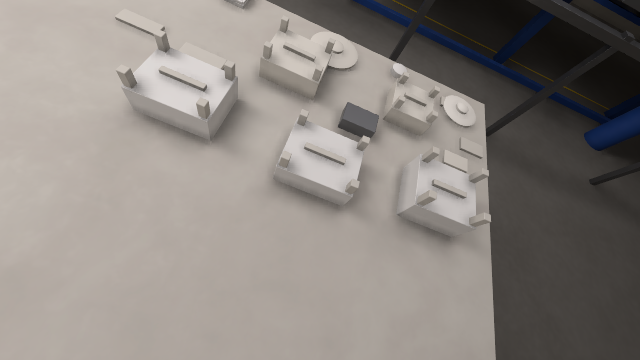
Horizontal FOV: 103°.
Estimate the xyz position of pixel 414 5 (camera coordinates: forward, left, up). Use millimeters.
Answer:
(2961, -1083, 2000)

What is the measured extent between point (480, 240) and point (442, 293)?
0.25 metres

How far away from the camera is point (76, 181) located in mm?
598

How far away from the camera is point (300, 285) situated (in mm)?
639

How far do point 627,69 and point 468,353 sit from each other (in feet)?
19.11

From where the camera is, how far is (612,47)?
1.53 metres

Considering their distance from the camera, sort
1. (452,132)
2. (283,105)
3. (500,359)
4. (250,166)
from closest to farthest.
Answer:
(250,166) < (283,105) < (452,132) < (500,359)

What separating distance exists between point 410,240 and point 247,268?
47.4 centimetres

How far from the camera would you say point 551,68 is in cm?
325.7

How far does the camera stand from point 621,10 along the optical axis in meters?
2.10

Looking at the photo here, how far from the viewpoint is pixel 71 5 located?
31.14 inches

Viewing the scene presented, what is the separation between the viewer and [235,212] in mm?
669

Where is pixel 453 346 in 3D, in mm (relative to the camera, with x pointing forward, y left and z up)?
(681, -352, -439)

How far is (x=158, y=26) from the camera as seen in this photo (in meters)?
0.83

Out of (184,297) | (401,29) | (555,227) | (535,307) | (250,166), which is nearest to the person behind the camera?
(184,297)

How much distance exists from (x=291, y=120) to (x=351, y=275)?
50.5 cm

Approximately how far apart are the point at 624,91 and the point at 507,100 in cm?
249.0

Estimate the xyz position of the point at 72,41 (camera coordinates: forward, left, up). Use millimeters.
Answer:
(742, 711, 398)

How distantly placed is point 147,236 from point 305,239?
1.217 ft

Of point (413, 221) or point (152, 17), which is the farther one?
point (152, 17)

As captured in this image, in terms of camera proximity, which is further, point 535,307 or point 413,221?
point 535,307

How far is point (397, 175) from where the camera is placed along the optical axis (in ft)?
2.84

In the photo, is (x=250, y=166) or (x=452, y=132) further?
(x=452, y=132)
